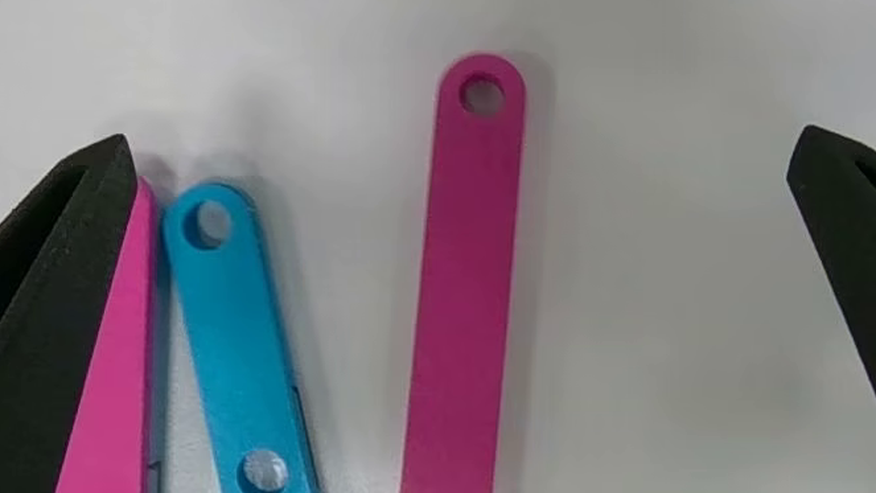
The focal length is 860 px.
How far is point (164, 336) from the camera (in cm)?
18.0
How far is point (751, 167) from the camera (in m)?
0.17
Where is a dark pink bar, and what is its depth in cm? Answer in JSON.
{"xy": [459, 345], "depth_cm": 16.7}
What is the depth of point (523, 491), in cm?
16.9
